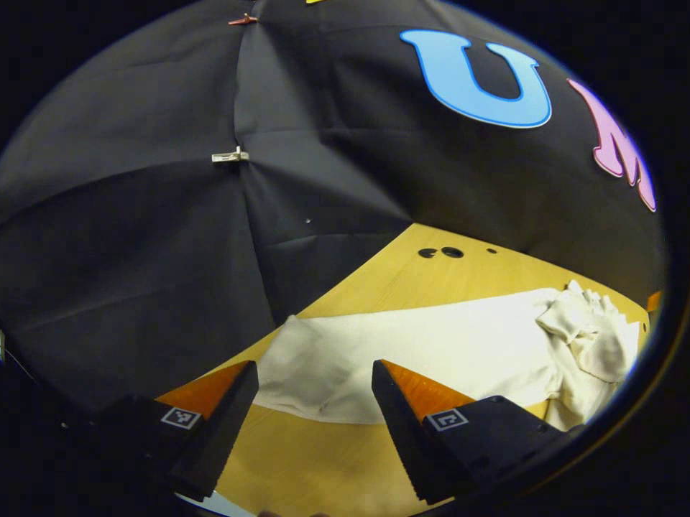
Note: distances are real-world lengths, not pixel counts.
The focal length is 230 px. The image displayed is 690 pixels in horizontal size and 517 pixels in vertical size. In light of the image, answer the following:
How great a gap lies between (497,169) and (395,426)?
0.538 metres

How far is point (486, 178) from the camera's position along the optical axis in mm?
419

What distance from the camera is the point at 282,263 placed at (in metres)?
0.653

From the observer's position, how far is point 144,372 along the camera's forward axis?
326 millimetres

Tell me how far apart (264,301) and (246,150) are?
19.30 inches

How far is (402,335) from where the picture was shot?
0.273 m

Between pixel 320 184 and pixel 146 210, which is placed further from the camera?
pixel 320 184

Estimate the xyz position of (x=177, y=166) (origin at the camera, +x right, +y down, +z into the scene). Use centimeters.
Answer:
(-40.1, -26.6, 41.0)

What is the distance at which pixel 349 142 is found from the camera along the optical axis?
0.525m

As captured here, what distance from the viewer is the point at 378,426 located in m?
0.159

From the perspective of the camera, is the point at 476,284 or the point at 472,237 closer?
the point at 476,284

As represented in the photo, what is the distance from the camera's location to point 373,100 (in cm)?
41.9

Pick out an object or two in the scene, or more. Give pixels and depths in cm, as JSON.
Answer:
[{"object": "black cloth wall", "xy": [146, 251], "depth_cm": 38.4}]

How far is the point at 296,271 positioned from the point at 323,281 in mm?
90

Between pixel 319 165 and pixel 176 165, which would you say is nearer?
pixel 176 165

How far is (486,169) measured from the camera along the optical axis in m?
0.405

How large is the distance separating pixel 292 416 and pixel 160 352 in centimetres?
45.0

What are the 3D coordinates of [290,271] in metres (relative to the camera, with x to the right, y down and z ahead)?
(-0.161, 0.044, 0.662)
